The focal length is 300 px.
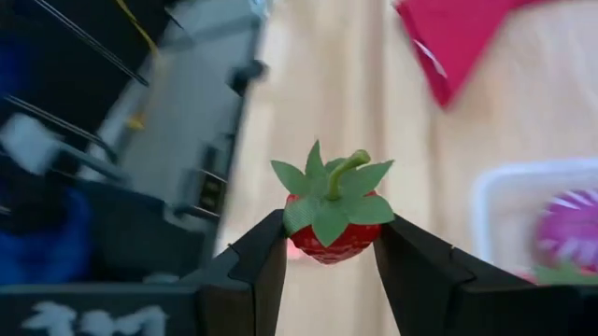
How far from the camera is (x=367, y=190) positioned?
90 mm

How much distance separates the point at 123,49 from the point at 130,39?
0.09m

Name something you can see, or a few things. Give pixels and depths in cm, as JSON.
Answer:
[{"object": "toy strawberry", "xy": [329, 224], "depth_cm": 8.6}]

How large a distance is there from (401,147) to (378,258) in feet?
0.70

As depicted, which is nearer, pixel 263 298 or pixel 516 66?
pixel 263 298

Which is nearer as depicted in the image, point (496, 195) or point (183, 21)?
point (496, 195)

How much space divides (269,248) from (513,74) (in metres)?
0.31

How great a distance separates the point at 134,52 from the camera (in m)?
2.14

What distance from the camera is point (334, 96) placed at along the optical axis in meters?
0.35

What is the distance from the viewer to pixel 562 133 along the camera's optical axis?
240 mm

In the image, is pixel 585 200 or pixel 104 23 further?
pixel 104 23

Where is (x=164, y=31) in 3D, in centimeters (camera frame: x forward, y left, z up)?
(229.0, 103.7, 105.8)

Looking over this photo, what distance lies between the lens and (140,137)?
1917 millimetres

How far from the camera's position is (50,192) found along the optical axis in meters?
0.70

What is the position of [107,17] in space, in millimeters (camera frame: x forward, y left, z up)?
(1967, 1271, 1004)

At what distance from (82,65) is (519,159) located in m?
2.36

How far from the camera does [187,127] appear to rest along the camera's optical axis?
1.75m

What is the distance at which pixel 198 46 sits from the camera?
2084mm
